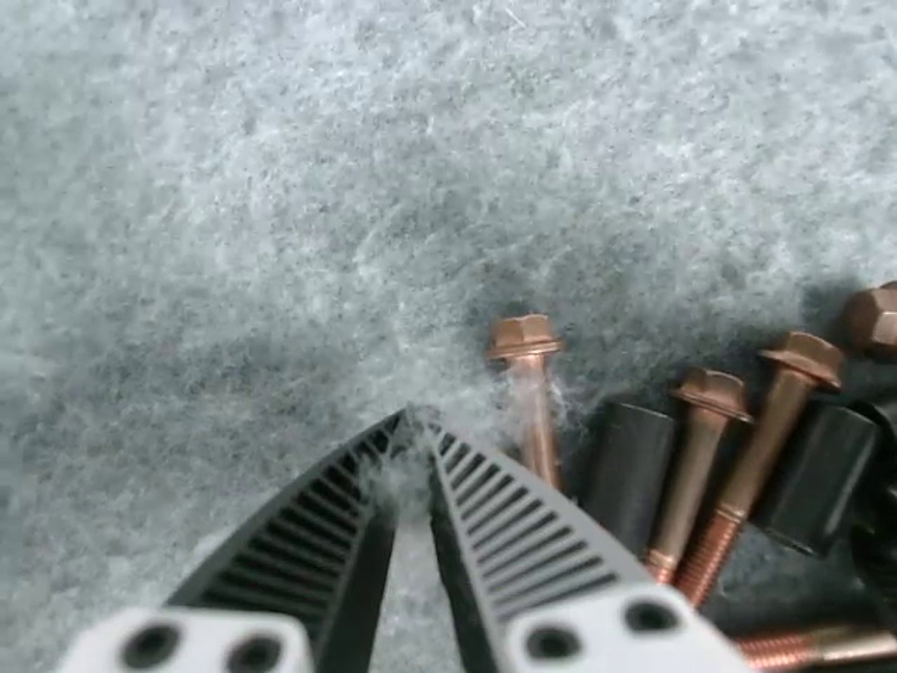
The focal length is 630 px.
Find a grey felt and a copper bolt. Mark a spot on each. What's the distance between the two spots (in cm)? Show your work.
Grey felt: pixel (212, 181), depth ≈ 16.9 cm
Copper bolt: pixel (529, 400), depth ≈ 15.8 cm
Gap across the image ≈ 10.1 cm
Depth gap = 16.9 − 15.8 = 1.1 cm
Straight-line distance = √(gap across the image² + depth gap²) = √(10.1² + 1.1²) = 10.2 cm
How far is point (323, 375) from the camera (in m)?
0.162
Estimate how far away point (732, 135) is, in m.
0.165
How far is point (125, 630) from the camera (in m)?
0.072
